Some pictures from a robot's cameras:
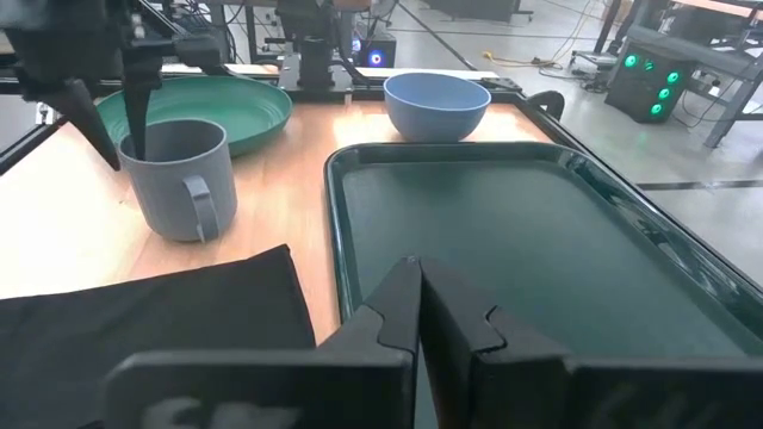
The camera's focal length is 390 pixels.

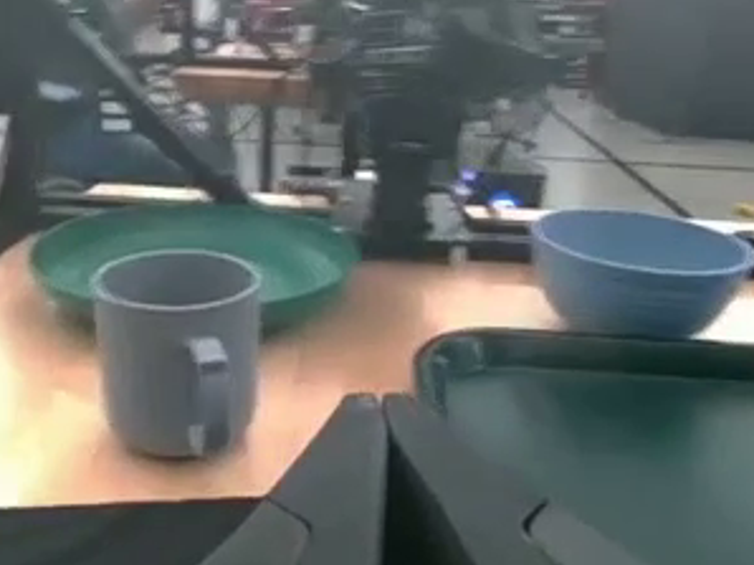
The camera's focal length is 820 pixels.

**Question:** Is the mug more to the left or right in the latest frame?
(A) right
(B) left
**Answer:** B

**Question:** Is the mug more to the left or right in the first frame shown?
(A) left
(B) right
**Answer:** A

